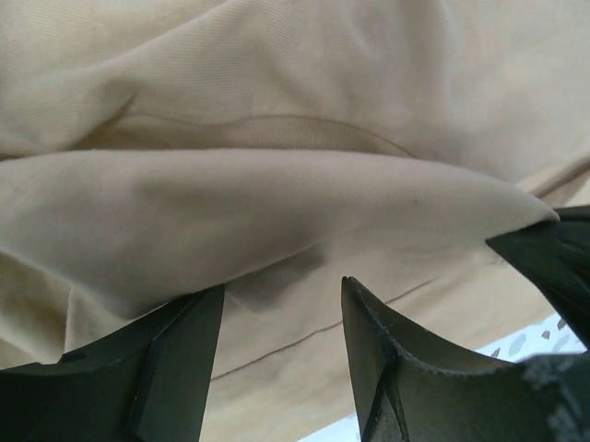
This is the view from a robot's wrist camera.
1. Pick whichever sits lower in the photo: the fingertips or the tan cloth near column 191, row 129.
The fingertips
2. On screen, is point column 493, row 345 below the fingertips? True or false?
True
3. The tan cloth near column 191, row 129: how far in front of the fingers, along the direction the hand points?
Around 20 mm
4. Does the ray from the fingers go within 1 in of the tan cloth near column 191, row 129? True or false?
False
